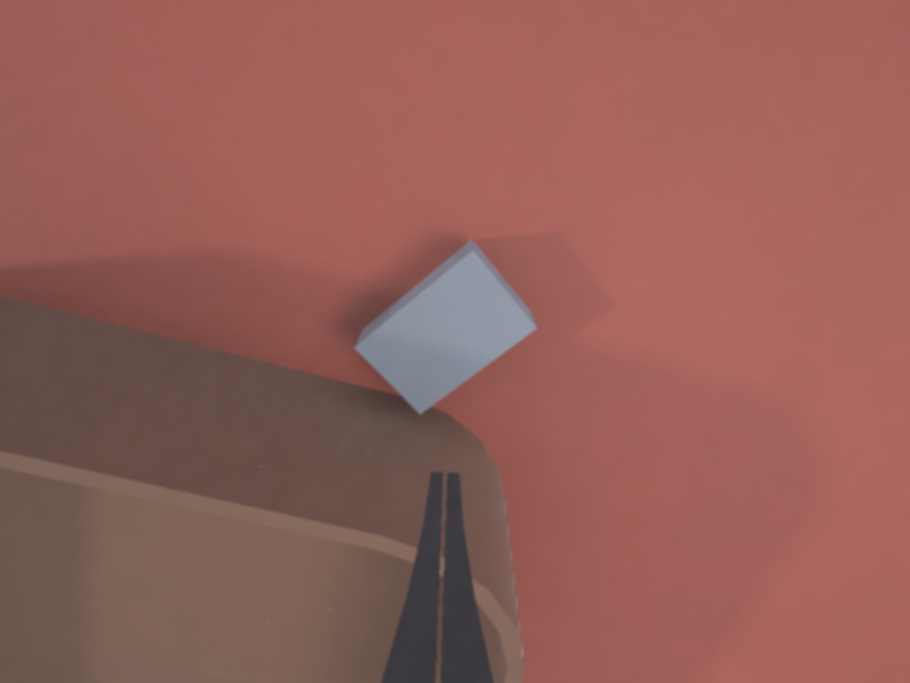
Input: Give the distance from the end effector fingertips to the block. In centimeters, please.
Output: 7.8 cm
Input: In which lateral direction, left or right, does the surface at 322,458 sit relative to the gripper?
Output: left
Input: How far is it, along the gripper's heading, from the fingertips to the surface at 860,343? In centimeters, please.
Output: 9.4 cm
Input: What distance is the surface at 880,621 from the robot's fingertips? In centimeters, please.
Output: 27.8 cm
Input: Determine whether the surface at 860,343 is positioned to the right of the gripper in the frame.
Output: yes
